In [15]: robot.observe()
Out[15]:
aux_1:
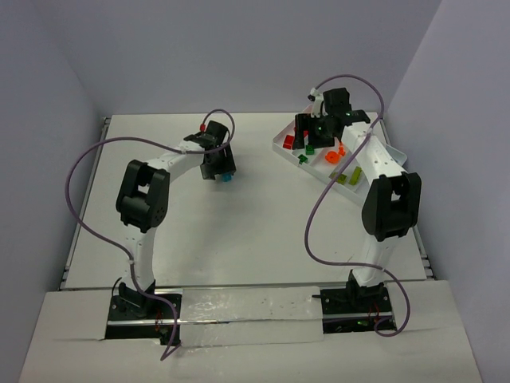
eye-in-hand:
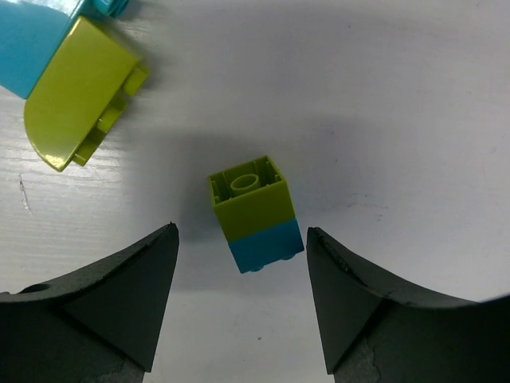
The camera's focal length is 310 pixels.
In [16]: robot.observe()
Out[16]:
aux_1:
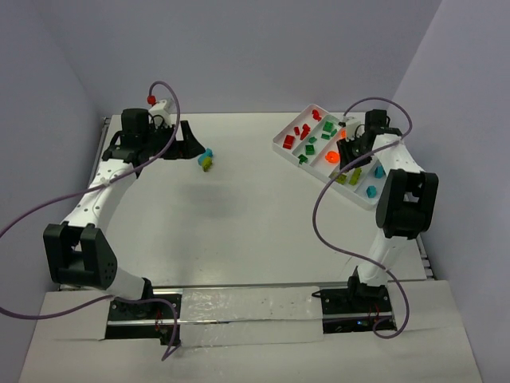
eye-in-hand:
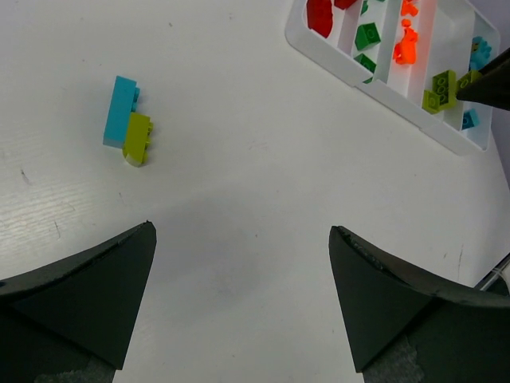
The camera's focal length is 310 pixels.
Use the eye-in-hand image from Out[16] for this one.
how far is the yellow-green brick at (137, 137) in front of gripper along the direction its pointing 15.3 cm.
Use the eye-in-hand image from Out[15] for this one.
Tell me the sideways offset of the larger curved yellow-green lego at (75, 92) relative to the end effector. Left 5.0 cm.
